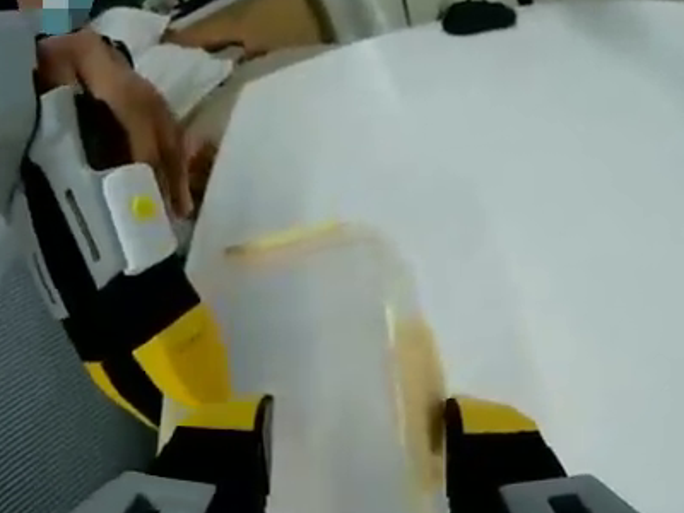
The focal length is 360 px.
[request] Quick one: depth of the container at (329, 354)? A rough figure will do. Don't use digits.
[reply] Two hundred nine millimetres.
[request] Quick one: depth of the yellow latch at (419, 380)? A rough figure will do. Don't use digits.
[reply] One hundred eighty-two millimetres.
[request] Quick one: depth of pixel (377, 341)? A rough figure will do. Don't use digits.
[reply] Two hundred three millimetres.
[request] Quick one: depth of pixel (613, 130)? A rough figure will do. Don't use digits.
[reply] Two hundred eighteen millimetres.
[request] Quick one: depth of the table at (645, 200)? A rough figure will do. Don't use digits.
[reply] One hundred seventy-nine millimetres.
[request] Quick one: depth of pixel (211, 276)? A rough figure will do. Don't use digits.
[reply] Two hundred eighty-one millimetres.
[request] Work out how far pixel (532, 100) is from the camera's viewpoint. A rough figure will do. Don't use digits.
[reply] Two hundred sixty-six millimetres.
